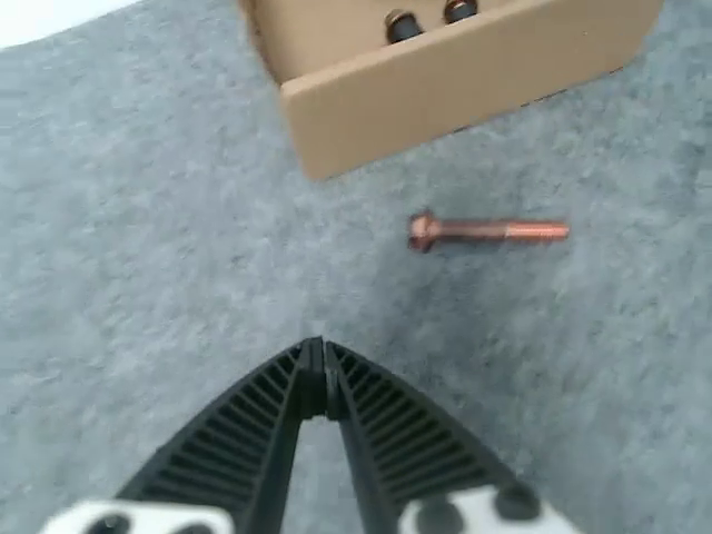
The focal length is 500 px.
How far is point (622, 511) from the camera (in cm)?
18.2
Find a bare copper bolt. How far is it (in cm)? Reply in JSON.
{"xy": [426, 230], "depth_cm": 20.0}
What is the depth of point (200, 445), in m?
0.09
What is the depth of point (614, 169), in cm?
21.0
